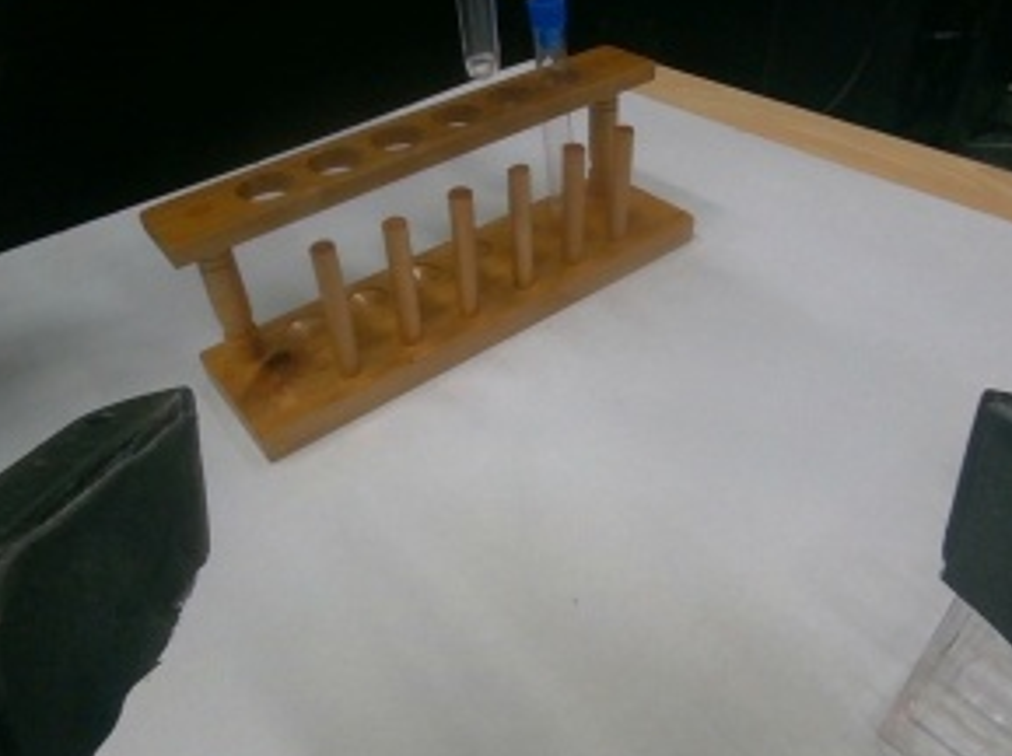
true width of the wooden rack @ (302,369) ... 10.5 centimetres
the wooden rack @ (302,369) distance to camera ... 31.8 centimetres
